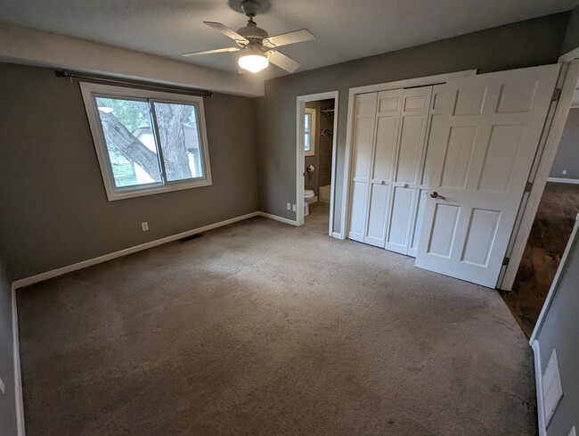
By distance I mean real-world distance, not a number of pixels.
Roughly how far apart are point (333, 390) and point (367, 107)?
3106 millimetres

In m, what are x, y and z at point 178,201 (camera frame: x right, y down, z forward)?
(-1.73, -0.25, 3.75)

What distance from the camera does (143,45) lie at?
256 centimetres

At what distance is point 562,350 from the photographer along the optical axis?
1.33m

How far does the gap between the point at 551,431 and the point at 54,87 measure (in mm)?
4619

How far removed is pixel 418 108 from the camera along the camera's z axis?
279 cm

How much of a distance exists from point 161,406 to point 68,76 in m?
3.23

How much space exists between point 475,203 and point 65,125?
14.5 ft

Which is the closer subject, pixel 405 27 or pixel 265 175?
pixel 405 27

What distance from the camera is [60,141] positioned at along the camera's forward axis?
103 inches

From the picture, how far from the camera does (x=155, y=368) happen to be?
166 cm

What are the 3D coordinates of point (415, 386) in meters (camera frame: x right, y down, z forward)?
(0.80, 1.07, 1.53)

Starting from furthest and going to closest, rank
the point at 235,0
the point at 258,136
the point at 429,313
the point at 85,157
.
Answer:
the point at 258,136 > the point at 85,157 > the point at 429,313 > the point at 235,0

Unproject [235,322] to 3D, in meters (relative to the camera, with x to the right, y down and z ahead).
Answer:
(-0.46, 0.90, 2.07)

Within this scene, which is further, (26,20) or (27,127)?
(27,127)

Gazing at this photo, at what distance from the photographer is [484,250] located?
2498 mm

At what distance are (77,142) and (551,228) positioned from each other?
22.5ft

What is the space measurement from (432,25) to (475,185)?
1532 mm

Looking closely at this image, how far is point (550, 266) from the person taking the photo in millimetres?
2859

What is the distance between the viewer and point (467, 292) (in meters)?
2.45

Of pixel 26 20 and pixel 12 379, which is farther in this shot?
pixel 26 20

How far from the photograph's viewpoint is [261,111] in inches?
171

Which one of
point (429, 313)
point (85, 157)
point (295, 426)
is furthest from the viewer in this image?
point (85, 157)
